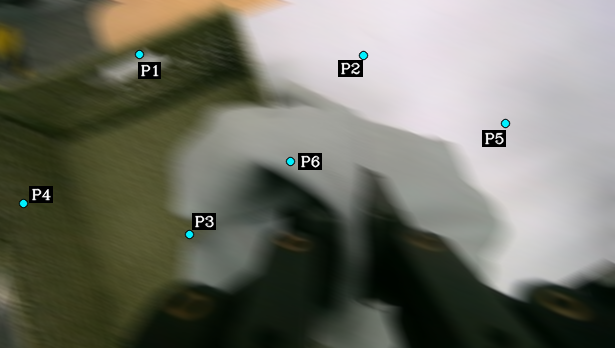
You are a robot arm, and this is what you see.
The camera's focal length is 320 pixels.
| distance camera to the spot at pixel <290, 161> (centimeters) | 8.9 |
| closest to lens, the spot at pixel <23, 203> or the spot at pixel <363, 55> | spot at pixel <23, 203> |
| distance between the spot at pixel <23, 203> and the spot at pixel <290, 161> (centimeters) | 34.1 |
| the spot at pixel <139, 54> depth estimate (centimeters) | 31.3 |
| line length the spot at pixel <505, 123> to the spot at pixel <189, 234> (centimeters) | 43.9 |
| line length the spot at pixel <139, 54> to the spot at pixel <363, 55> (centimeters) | 27.4 |
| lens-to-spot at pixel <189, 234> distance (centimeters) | 37.8 |
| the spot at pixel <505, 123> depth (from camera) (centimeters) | 42.8 |
